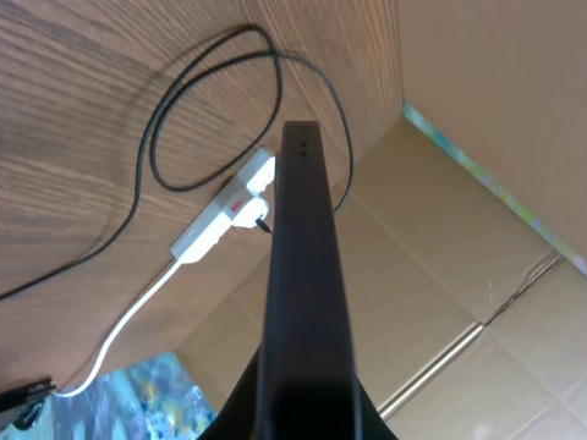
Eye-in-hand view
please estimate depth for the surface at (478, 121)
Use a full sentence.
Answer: From where the picture was taken, the surface at (478, 121) is about 24.7 inches away.
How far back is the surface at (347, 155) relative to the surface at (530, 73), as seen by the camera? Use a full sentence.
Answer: The front-to-back separation from the surface at (530, 73) back to the surface at (347, 155) is 16.2 inches.
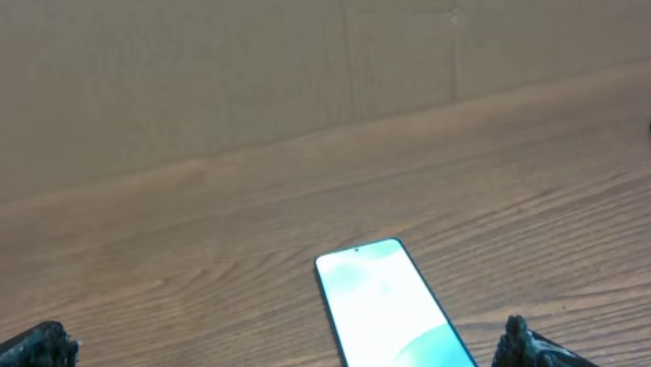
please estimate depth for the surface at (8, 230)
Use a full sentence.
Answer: From where the picture was taken, the surface at (8, 230) is about 20.1 inches away.
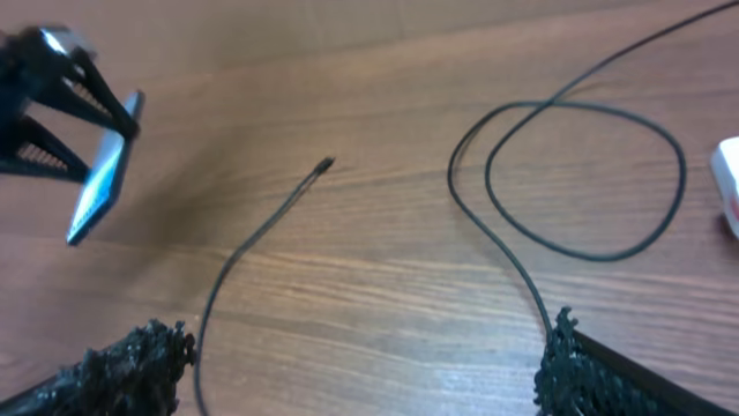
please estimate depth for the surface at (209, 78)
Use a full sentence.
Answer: From where the picture was taken, the surface at (209, 78) is about 27.8 inches away.
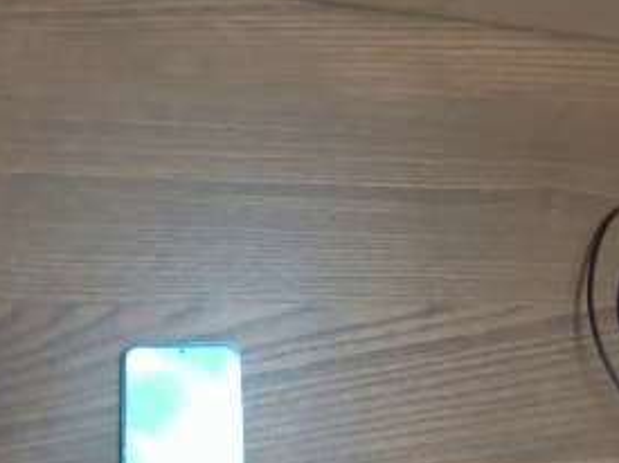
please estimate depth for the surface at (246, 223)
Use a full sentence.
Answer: From where the picture was taken, the surface at (246, 223) is about 20.8 inches away.
